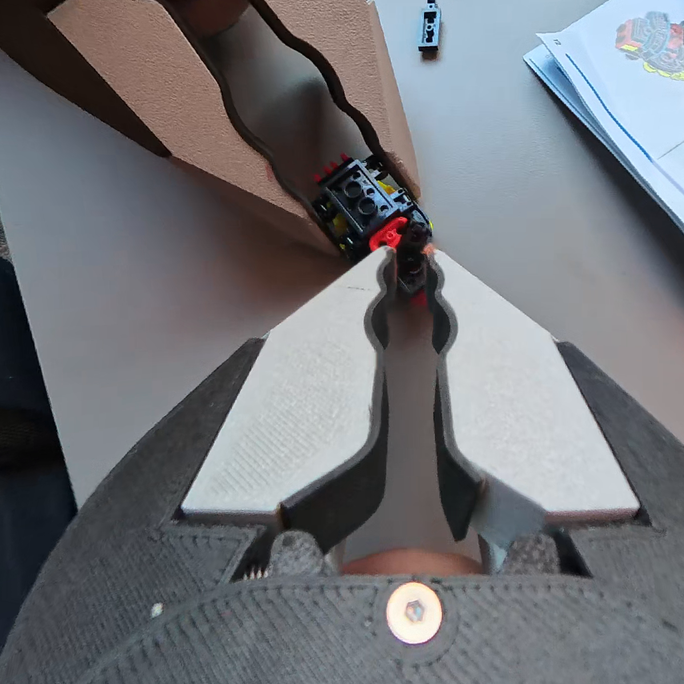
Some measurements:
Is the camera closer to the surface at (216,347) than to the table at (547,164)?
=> Nope.
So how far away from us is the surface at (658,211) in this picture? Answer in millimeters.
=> Close to 143 mm.
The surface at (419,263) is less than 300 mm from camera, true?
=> Yep.
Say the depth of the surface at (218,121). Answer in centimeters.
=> Its depth is about 13.6 cm.
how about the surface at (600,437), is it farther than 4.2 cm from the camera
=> Yep.
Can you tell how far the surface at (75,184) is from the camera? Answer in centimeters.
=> It's 22.0 cm away.
